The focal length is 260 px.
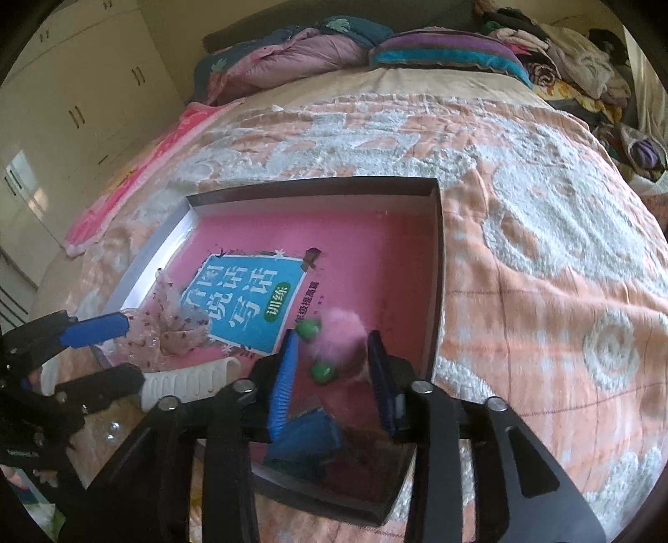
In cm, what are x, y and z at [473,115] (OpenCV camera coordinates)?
(25.0, -28.1, 33.7)

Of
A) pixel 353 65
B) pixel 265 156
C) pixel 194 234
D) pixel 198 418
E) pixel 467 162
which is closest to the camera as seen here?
pixel 198 418

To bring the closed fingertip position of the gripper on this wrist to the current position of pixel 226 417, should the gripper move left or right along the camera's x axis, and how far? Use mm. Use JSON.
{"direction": "left", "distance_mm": 32}

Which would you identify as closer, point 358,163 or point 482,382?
point 482,382

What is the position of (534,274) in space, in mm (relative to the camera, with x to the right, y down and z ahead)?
(150, 0, 147)

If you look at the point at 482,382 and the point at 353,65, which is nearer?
the point at 482,382

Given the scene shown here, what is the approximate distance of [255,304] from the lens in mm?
192

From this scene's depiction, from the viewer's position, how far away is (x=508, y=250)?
166 millimetres

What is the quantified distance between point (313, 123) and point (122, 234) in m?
0.424

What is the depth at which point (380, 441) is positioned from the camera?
0.116 metres

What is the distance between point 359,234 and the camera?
21.3 centimetres

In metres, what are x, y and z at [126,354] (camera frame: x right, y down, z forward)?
(-0.171, 0.067, 0.154)

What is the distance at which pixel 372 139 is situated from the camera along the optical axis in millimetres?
332

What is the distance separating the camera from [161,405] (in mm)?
62

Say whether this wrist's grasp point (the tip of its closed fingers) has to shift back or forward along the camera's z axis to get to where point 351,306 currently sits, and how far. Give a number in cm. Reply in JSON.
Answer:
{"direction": "forward", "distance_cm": 4.5}

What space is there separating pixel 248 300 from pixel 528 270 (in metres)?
0.220

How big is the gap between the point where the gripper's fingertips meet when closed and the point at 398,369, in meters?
0.046

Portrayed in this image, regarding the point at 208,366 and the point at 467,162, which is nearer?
the point at 208,366

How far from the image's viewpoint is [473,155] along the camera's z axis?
25.8 cm

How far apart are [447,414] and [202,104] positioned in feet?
4.660

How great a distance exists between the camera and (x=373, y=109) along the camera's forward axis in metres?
0.414

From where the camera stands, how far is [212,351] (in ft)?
0.581

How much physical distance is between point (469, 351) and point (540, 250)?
0.365ft

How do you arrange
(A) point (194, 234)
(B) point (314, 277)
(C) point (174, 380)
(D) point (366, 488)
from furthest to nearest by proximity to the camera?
(A) point (194, 234) > (B) point (314, 277) > (C) point (174, 380) > (D) point (366, 488)

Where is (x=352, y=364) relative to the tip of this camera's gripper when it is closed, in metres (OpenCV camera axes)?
(0.009, 0.009, -0.007)

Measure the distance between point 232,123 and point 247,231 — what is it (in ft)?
1.730

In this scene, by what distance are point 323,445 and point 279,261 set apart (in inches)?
6.12
